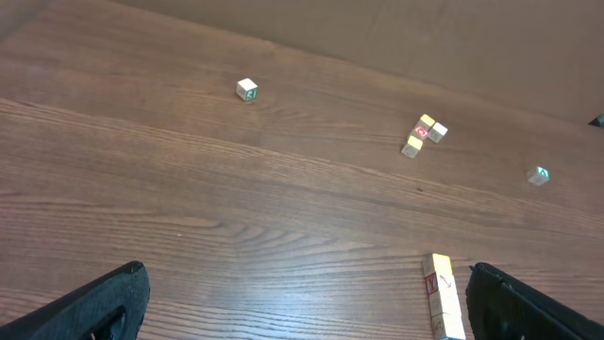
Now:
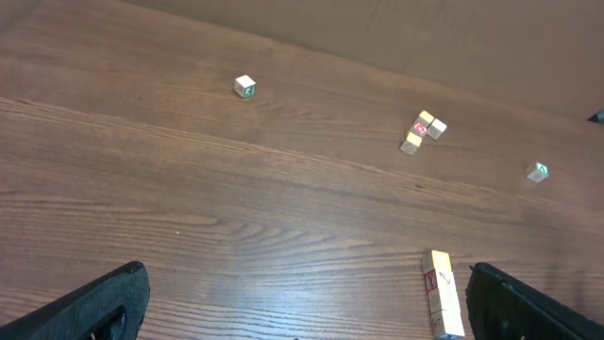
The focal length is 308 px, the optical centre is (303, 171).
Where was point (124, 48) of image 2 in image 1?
[127, 51]
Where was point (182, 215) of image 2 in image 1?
[184, 217]
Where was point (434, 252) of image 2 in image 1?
[435, 255]
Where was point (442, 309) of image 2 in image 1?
[443, 312]
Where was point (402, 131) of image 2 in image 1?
[403, 135]
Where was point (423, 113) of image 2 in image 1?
[424, 117]
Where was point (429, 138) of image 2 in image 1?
[430, 141]
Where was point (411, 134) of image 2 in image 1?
[411, 137]
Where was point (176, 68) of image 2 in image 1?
[179, 71]
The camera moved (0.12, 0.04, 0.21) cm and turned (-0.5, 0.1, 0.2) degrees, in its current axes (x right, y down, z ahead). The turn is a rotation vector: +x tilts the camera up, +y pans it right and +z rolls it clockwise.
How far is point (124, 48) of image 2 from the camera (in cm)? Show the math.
In image 1: (127, 51)
Lens distortion: small
Without the rotation = (127, 51) rotated by (0.5, -0.1, -0.2) degrees = (125, 48)
Parallax in x = 125 - 124 = 1 px, too small to triangulate
Estimated depth ≈ 62.1 cm
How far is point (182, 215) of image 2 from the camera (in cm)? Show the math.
In image 1: (184, 217)
Lens distortion: small
Without the rotation = (184, 217) rotated by (0.5, -0.1, -0.2) degrees = (184, 215)
Parallax in x = 184 - 182 = 2 px, too small to triangulate
Estimated depth ≈ 44.5 cm
